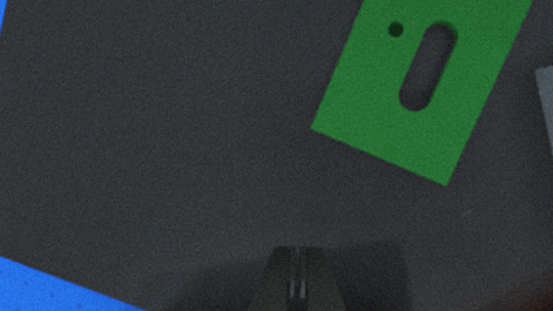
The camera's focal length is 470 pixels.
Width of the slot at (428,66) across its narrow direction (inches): 0.6 inches
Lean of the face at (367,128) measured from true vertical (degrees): 90 degrees
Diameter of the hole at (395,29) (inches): 0.3 inches
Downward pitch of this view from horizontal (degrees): 78 degrees
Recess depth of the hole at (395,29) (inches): 0.3 inches
